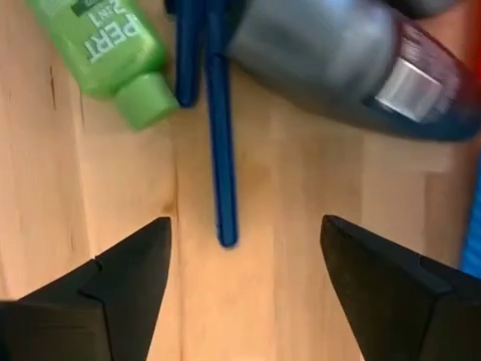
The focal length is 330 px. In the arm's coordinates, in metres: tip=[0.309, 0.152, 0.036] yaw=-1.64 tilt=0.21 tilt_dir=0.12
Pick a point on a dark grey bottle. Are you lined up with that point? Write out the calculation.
Dark grey bottle: at (337, 51)
Spot straight below the gripper: (248, 204)
Error right in the image ~ 0.023 m
Error up in the image ~ 0.058 m
Image right, in the arm's axes = (cos(yaw), sin(yaw)) = (cos(-1.64), sin(-1.64)) = (-0.069, -0.998)
Image up, in the arm's axes = (-sin(yaw), cos(yaw)) = (0.998, -0.069)
Move = error right * image right + error up * image up = 0.023 * (-0.069, -0.998) + 0.058 * (0.998, -0.069) = (0.056, -0.027) m
Goal = tip + move = (0.309, 0.152) + (0.056, -0.027) = (0.365, 0.125) m
Length of the move = sqrt(0.056**2 + (-0.027)**2) = 0.062 m
Lined up (within 0.02 m)? 0.062 >= 0.02, so no
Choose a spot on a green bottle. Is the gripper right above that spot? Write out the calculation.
Green bottle: at (109, 45)
Spot straight below the gripper: (248, 204)
Error right in the image ~ -0.052 m
Error up in the image ~ 0.065 m
Image right, in the arm's axes = (cos(yaw), sin(yaw)) = (cos(-1.64), sin(-1.64)) = (-0.069, -0.998)
Image up, in the arm's axes = (-sin(yaw), cos(yaw)) = (0.998, -0.069)
Move = error right * image right + error up * image up = -0.052 * (-0.069, -0.998) + 0.065 * (0.998, -0.069) = (0.068, 0.047) m
Goal = tip + move = (0.309, 0.152) + (0.068, 0.047) = (0.377, 0.199) m
Length of the move = sqrt(0.068**2 + 0.047**2) = 0.083 m
Lined up (within 0.02 m)? 0.083 >= 0.02, so no
